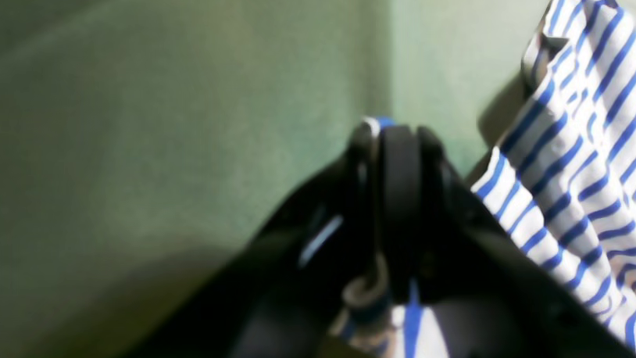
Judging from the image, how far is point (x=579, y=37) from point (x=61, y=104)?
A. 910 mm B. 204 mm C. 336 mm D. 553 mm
C
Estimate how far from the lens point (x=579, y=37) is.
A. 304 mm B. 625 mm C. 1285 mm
A
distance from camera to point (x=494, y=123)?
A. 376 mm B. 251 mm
B
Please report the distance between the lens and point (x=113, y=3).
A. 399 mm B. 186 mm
B
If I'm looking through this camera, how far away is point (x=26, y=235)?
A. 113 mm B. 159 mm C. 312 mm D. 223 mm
B
